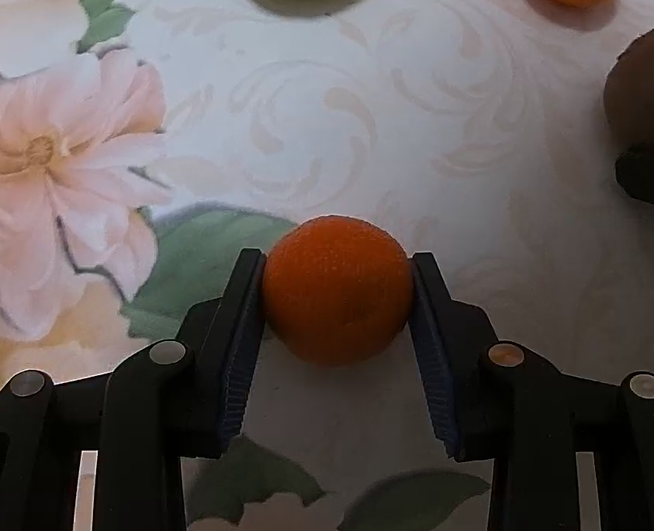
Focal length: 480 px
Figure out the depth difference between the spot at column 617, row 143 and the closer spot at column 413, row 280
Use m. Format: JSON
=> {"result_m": 0.033}
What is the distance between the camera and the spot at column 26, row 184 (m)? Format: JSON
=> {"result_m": 0.136}
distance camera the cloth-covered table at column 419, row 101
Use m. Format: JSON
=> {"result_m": 0.145}
